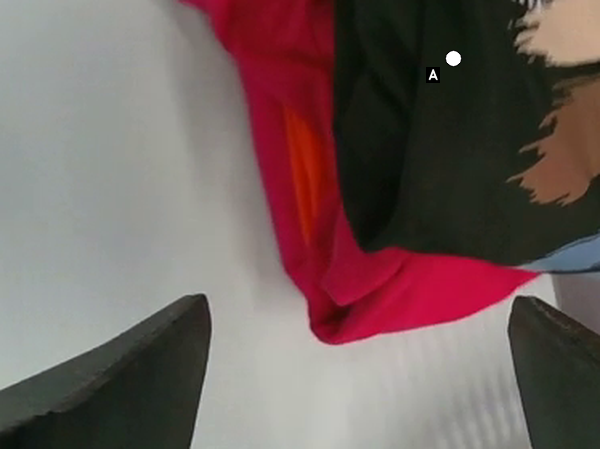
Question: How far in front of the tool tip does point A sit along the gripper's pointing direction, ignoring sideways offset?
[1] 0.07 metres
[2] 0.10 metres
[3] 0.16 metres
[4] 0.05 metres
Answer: 2

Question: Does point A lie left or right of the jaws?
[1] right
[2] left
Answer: 1

